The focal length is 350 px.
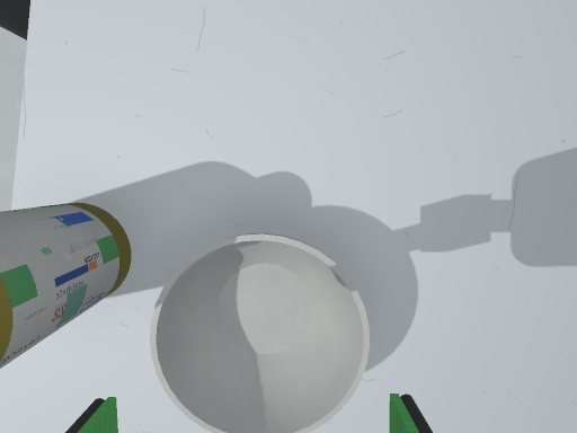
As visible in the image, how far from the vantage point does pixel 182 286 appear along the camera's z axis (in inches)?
7.04

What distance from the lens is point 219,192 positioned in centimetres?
20.4

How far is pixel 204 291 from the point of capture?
19.8 cm

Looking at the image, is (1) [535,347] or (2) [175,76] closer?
(2) [175,76]

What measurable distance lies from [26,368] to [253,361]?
143 mm

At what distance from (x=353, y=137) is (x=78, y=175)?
16.3cm

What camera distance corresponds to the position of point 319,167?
0.666ft

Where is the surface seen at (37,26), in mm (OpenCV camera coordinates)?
(-140, -106, 193)

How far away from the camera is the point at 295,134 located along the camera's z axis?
20.1 centimetres

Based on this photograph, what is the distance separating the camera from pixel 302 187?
20.4 cm

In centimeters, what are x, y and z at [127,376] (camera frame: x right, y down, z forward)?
(-10.1, 10.0, 21.8)

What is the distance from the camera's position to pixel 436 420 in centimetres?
22.2

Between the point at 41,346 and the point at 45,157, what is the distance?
117 mm

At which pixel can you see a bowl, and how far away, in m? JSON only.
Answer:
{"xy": [259, 336], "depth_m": 0.211}

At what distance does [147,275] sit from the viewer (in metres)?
0.210

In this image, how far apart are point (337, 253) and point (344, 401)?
0.079 m
